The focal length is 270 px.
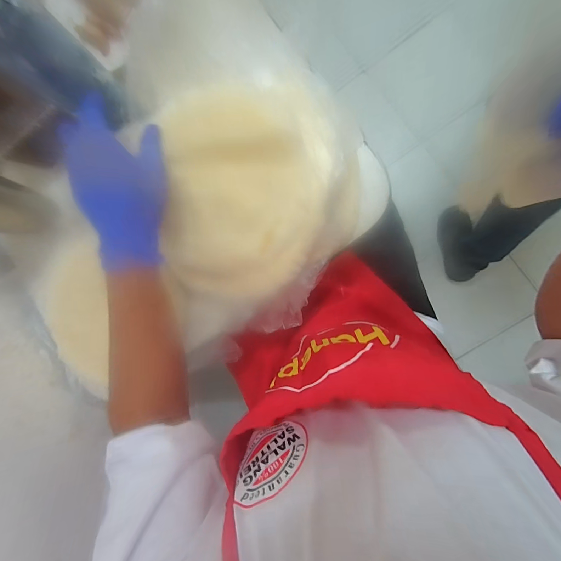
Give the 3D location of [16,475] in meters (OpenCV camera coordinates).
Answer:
(-0.328, 0.243, 0.331)

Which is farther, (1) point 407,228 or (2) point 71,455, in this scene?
(1) point 407,228

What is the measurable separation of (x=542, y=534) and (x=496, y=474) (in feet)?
0.098

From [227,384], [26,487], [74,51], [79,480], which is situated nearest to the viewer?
[74,51]

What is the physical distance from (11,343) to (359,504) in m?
0.524

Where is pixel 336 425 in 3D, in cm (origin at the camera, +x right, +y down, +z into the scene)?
(5.1, 13.2, 24.2)

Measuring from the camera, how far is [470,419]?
20.7 cm

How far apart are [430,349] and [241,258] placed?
258mm

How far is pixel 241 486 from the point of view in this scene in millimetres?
228

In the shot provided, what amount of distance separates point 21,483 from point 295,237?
0.459m

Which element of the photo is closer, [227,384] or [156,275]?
[156,275]

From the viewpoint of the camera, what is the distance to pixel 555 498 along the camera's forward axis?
0.156 m

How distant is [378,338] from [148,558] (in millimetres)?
315

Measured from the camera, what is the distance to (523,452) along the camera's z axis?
0.181m

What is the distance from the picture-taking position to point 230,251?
0.340 m

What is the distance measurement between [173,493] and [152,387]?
113mm

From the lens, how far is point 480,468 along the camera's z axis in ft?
0.575

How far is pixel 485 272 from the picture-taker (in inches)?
34.77

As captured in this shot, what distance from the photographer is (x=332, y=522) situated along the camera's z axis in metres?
0.172

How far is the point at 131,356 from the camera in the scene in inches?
11.91

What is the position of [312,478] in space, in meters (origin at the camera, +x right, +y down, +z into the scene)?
(0.024, 0.149, 0.200)

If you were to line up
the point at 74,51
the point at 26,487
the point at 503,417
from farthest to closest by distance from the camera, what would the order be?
the point at 26,487 > the point at 74,51 > the point at 503,417

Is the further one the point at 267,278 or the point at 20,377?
the point at 20,377
